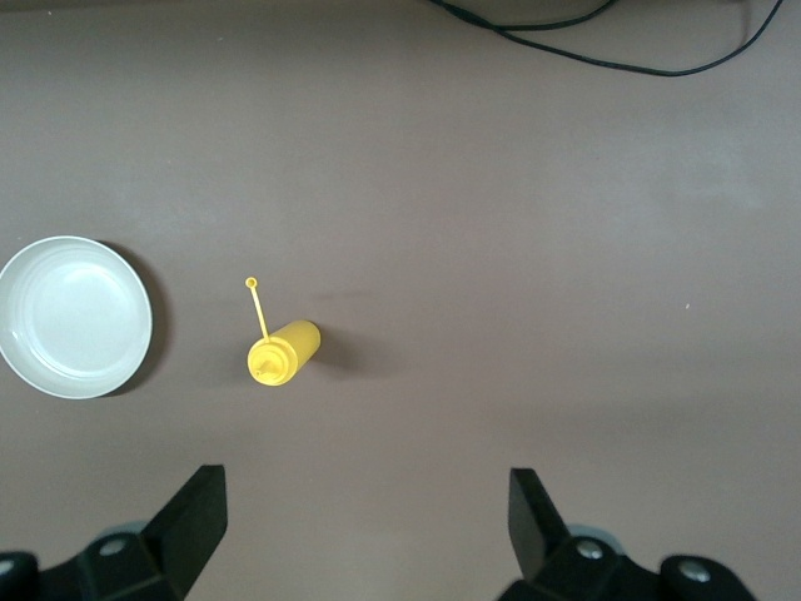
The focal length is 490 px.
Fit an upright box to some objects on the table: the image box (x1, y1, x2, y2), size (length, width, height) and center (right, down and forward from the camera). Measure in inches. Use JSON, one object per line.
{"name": "yellow squeeze bottle", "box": [245, 277, 320, 386], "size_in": [4.0, 1.7, 6.0], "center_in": [-4.9, 0.9, 20.4]}

